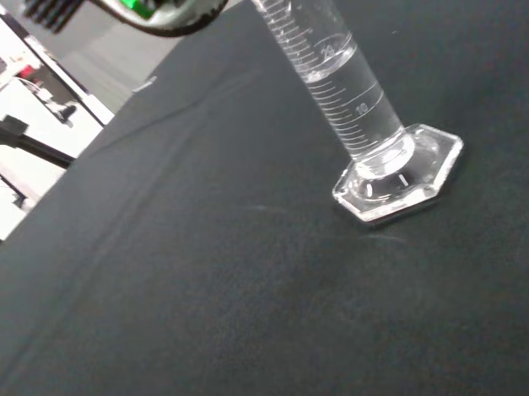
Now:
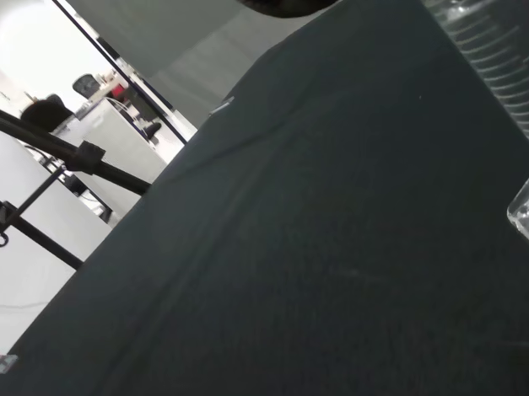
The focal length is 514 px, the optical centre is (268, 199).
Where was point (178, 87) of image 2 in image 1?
[95, 68]
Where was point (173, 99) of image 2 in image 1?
[88, 83]
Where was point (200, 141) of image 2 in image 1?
[126, 114]
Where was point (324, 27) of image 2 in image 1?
[239, 12]
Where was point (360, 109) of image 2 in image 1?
[268, 84]
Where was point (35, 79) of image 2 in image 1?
out of view
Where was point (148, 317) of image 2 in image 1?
[85, 263]
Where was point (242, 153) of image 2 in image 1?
[166, 125]
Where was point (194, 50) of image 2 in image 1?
[111, 30]
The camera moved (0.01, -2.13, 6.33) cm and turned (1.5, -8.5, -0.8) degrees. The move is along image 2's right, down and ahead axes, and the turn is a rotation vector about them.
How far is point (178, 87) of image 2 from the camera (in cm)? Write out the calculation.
Match in image 1: (95, 68)
Lens distortion: small
With the camera's turn undone = (95, 68) rotated by (-1.5, 8.5, 0.8) degrees = (179, 85)
Shift in y = 85 - 87 = -2 px, too small to triangulate
Depth by eye ≈ 240.9 cm
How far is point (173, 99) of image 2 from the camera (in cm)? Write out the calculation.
Match in image 1: (88, 83)
Lens distortion: small
With the camera's turn undone = (88, 83) rotated by (-1.5, 8.5, 0.8) degrees = (172, 99)
Shift in x = 172 - 173 = -1 px, too small to triangulate
Depth by eye ≈ 248.8 cm
